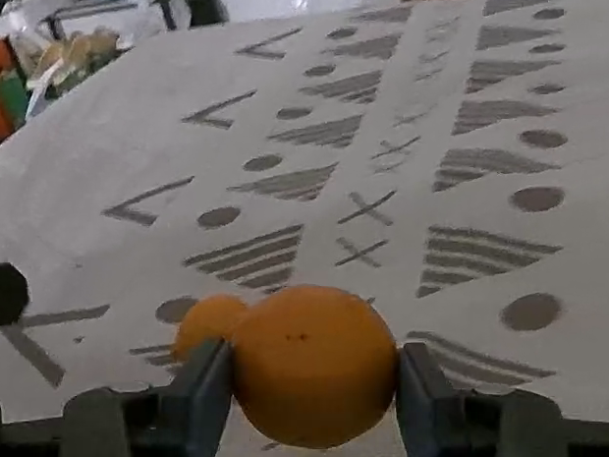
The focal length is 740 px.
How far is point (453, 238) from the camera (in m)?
0.256
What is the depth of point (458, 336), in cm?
22.2
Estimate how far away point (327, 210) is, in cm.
28.2
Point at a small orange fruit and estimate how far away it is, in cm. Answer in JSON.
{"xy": [315, 354], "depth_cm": 12.8}
